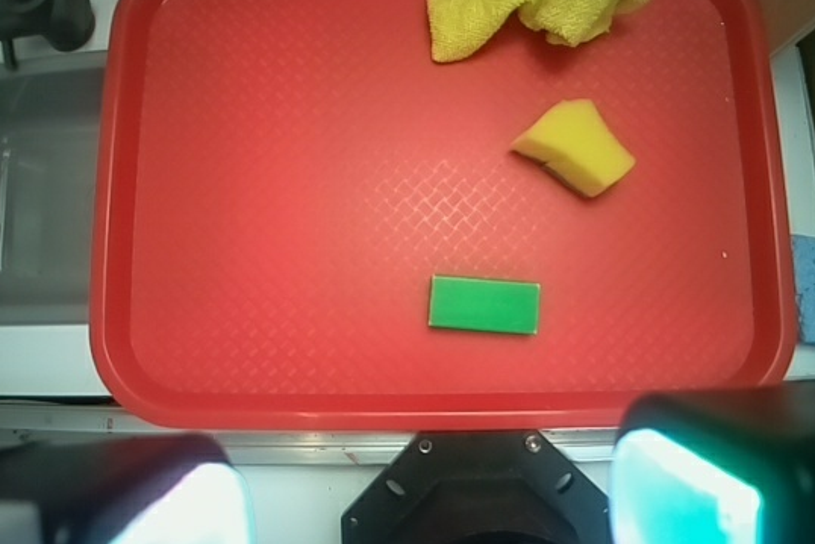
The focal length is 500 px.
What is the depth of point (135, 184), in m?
0.298
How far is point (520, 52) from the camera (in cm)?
31.1
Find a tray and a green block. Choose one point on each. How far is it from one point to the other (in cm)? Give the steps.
Tray: pixel (249, 223), depth ≈ 29.8 cm
Green block: pixel (485, 305), depth ≈ 28.3 cm
Difference across the image ≈ 14.8 cm
Depth difference = 29.8 - 28.3 = 1.5 cm
Distance = sqrt(difference across the image^2 + depth difference^2) = sqrt(14.8^2 + 1.5^2) = 14.9 cm
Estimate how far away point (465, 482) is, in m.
0.264
